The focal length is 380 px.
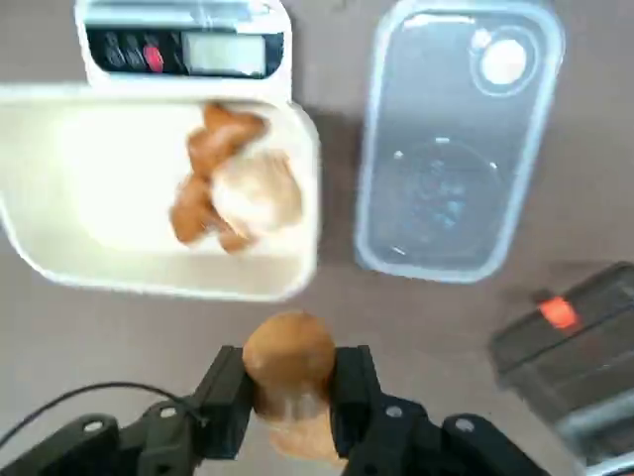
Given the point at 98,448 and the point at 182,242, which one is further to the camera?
the point at 182,242

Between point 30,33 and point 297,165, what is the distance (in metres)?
0.229

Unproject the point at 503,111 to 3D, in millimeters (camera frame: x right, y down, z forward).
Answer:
(121, -86, 250)

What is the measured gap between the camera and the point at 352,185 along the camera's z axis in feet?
0.949

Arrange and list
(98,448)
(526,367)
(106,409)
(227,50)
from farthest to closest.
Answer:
1. (106,409)
2. (526,367)
3. (227,50)
4. (98,448)

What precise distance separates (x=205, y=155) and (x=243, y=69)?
0.212ft

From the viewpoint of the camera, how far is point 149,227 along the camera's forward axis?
0.925 feet

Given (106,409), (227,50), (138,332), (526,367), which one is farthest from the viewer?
(106,409)

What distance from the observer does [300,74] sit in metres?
0.263

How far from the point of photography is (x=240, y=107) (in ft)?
0.764

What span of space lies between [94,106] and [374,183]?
19.6 centimetres

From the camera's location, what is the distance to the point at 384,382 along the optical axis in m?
0.360

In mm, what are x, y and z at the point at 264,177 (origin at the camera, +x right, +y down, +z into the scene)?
(-32, -38, 222)

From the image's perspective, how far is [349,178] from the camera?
0.287 meters

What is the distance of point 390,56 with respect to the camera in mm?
248

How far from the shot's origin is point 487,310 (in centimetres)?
31.2

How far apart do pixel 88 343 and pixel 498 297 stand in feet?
1.336

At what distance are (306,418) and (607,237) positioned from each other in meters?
0.266

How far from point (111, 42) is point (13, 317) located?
0.325 metres

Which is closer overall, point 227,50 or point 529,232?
point 227,50

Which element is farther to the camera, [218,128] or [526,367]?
[526,367]

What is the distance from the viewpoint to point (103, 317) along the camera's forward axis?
1.268 ft

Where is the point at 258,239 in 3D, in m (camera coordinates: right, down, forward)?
(-0.043, -0.002, 0.268)
